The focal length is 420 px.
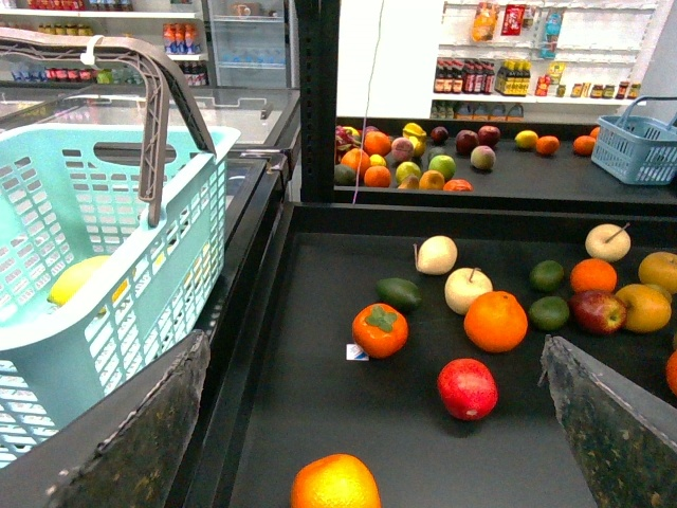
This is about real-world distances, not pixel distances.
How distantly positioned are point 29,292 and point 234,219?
0.313 meters

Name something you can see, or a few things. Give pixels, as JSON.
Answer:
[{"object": "pale teal basket", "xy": [101, 255]}]

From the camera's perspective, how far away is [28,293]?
19.51 inches

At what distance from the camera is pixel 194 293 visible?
0.456 meters

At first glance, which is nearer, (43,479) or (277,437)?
(43,479)

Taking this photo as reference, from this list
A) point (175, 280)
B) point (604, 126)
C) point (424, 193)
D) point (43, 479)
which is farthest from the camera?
point (604, 126)

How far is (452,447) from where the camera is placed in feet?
1.766

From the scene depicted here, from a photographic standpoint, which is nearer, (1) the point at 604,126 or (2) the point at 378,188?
(2) the point at 378,188

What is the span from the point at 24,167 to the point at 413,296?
1.929ft

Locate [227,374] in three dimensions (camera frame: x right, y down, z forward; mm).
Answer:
(-137, 145, 526)

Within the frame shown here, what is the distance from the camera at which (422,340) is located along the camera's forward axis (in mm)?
703

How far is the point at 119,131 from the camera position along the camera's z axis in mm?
514

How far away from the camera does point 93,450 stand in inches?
2.46

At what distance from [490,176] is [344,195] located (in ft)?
1.964

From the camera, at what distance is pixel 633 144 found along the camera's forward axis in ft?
4.337

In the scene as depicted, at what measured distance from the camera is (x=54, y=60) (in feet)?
0.963

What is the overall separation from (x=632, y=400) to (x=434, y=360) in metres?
0.614

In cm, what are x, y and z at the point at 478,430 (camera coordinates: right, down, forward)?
(18.8, 23.0, 56.0)
